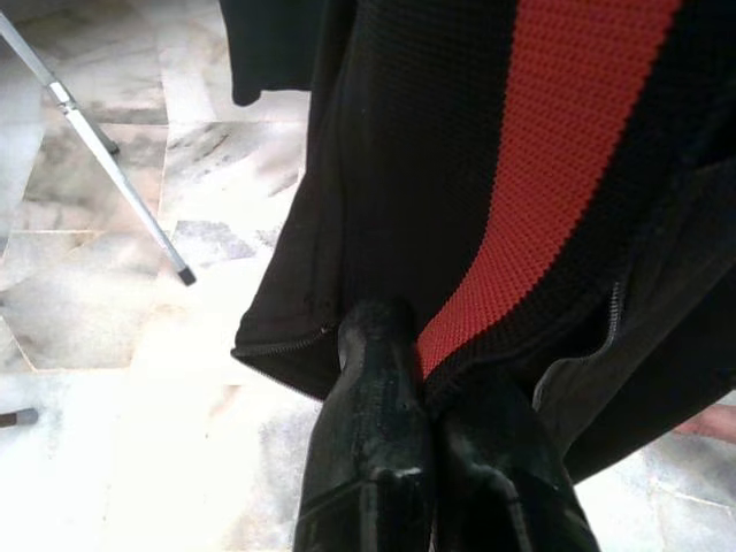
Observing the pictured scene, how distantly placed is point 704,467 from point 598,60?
0.907 meters

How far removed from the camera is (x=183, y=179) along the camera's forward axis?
1043 mm

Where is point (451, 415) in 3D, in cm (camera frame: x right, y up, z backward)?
(1.1, -1.8, -6.3)

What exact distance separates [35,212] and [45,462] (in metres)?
0.545

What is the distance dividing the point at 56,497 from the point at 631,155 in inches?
36.05

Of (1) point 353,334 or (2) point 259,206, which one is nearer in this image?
(1) point 353,334

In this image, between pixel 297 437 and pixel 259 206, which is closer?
pixel 297 437

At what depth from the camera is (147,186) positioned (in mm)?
1034

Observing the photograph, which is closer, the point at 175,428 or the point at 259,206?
the point at 175,428

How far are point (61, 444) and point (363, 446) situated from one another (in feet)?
2.934

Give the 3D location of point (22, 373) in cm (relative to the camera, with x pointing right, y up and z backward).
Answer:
(-60.7, -15.9, -80.7)

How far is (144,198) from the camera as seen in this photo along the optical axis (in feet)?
3.329

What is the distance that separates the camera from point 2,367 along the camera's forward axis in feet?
2.667

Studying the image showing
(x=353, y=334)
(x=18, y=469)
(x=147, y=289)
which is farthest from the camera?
(x=147, y=289)

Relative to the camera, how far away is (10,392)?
2.591 ft

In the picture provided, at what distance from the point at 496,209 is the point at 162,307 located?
908 mm

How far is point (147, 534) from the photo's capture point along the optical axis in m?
0.701

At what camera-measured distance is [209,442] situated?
2.510 feet

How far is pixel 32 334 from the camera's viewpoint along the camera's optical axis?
84.5cm

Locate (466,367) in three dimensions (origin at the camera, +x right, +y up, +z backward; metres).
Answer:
(0.013, -0.012, -0.063)

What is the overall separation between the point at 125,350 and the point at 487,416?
0.897 m

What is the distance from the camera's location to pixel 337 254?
0.397 ft

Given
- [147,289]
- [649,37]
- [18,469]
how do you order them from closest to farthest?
1. [649,37]
2. [18,469]
3. [147,289]
